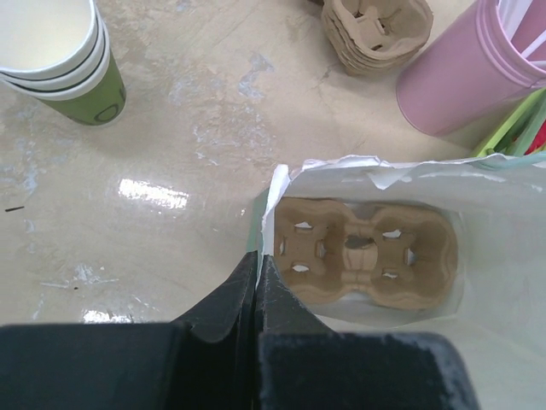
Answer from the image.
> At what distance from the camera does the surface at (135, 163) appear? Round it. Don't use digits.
Thirty-six centimetres.
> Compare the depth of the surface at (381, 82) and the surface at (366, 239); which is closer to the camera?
The surface at (366, 239).
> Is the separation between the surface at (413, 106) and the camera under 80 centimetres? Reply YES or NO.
YES.
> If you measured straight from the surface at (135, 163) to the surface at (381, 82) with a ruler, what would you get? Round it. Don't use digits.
Thirty-one centimetres.
